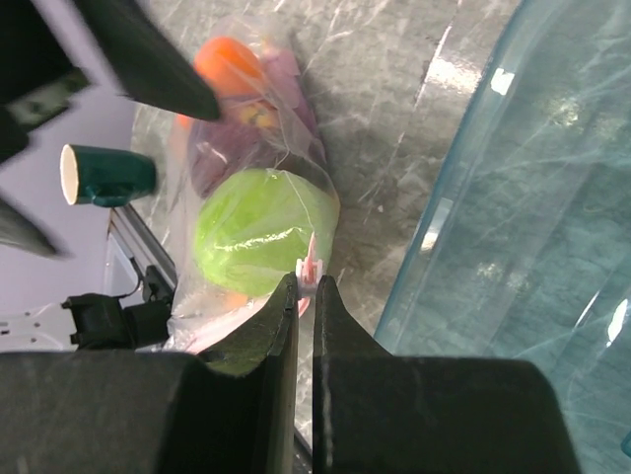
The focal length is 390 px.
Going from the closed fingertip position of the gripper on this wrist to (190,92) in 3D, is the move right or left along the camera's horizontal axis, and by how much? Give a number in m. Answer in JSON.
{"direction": "left", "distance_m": 0.047}

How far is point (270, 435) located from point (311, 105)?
32.4 centimetres

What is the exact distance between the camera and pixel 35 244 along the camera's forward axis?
0.388ft

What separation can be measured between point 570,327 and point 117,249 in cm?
74.3

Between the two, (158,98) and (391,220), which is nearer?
(158,98)

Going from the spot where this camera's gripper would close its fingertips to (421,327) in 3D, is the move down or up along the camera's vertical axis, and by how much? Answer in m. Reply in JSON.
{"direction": "down", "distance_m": 0.051}

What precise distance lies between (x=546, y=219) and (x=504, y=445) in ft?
0.76

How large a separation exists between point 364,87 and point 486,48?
0.321ft

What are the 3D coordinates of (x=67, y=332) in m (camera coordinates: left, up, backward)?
(0.298, -0.114, -0.447)

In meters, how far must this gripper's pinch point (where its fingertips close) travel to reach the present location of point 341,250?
0.19

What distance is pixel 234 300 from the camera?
0.692 feet

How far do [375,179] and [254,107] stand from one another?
0.354 ft

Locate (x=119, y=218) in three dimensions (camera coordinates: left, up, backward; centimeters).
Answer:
(38.0, 3.0, -72.0)

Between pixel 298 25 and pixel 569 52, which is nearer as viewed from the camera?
pixel 569 52

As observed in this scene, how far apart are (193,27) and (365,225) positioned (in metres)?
0.36

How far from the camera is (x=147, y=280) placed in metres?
0.62

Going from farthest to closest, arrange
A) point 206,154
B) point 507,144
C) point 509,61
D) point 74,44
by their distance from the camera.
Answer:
point 74,44, point 206,154, point 507,144, point 509,61

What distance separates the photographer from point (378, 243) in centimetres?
31.3

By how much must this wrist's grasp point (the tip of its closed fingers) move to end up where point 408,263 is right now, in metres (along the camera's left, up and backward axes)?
(-0.050, 0.004, -0.051)

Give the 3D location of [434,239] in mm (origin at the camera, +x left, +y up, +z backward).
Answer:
(-56, -2, -195)

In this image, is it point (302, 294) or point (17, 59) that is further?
point (17, 59)

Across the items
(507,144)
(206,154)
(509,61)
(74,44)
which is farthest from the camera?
(74,44)

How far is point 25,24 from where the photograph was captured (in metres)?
0.17

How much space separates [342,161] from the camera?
1.091 ft

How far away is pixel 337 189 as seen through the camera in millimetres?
338

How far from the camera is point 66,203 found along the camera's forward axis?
684mm

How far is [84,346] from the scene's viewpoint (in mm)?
453
